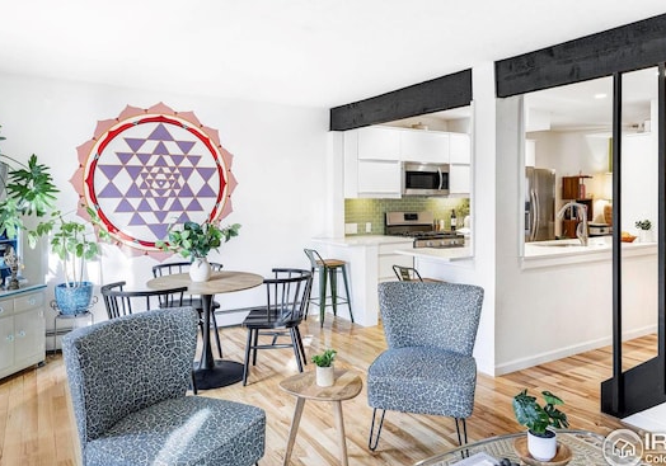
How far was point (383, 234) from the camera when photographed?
6.82 m

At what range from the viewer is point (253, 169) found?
18.4 feet

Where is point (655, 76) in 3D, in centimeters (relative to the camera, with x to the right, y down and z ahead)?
(273, -133, 425)

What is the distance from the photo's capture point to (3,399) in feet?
11.9

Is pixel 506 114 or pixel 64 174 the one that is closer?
pixel 506 114

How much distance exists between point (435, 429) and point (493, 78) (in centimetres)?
251

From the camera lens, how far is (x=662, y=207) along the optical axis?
2802mm

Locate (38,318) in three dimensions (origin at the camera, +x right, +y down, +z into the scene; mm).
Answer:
(-2360, 682, 4246)

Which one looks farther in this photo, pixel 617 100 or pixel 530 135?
pixel 530 135

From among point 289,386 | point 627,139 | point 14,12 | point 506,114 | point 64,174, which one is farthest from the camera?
point 627,139

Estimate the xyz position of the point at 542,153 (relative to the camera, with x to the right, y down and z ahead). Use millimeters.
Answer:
(3086, -1182, 7466)

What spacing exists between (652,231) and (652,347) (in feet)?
3.97

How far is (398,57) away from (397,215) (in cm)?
328

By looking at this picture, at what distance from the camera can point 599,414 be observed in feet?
10.4

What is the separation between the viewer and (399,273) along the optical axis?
4.48 metres

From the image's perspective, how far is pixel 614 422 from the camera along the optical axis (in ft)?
10.1

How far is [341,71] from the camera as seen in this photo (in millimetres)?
4261

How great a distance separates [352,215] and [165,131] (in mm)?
2497

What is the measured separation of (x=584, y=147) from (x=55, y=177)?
22.4 ft

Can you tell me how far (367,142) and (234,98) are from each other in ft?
5.28

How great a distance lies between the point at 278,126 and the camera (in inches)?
226

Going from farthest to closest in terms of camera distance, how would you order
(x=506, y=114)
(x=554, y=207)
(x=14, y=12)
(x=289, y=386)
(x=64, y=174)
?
1. (x=554, y=207)
2. (x=64, y=174)
3. (x=506, y=114)
4. (x=14, y=12)
5. (x=289, y=386)

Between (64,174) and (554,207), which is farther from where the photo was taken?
(554,207)
